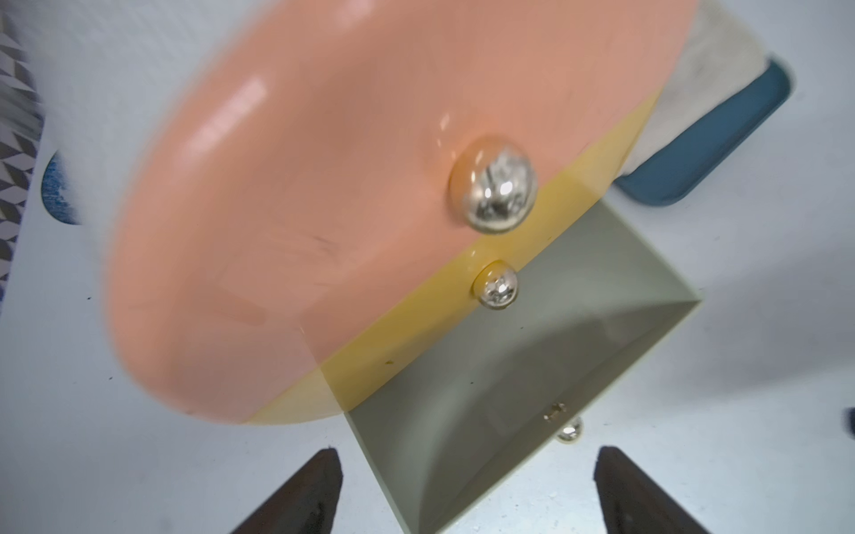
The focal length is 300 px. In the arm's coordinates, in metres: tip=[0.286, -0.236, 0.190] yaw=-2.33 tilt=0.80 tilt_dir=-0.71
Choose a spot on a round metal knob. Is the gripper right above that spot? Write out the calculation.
Round metal knob: pixel (494, 179)
Spot straight below the gripper: (463, 416)
Offset right in the picture ≈ 0.012 m
Offset up in the picture ≈ 0.057 m
Picture right, in the arm's axes = (cos(yaw), sin(yaw)) = (cos(-2.33), sin(-2.33)) = (-0.688, -0.725)
Picture up, in the arm's axes = (-sin(yaw), cos(yaw)) = (0.725, -0.688)
Move = offset right × picture right + offset up × picture up = 0.012 × (-0.688, -0.725) + 0.057 × (0.725, -0.688) = (0.033, -0.048) m
Goal = tip + move = (0.286, -0.236) + (0.033, -0.048) = (0.319, -0.284) m
Length of the move = √(0.033² + (-0.048)²) = 0.058 m
Lined up (within 0.02 m)? 0.058 ≥ 0.02, so no
